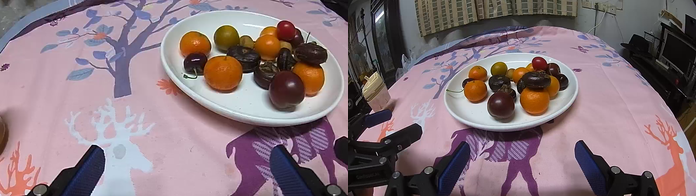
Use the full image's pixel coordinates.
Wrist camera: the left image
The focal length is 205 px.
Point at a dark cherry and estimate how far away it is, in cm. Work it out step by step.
Position in the image: (195, 63)
Edges: (192, 75), (197, 53)
Size in the image = sqrt((197 - 192)^2 + (75 - 53)^2) = 23 px
True size ≈ 2.8 cm
Distance = focal length * true size / size in the image = 205 * 2.8 / 23 = 25.0 cm
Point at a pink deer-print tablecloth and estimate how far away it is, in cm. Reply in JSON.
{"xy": [183, 131], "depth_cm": 19.7}
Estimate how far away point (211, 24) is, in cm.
32.7
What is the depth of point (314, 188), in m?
0.065
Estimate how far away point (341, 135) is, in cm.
18.4
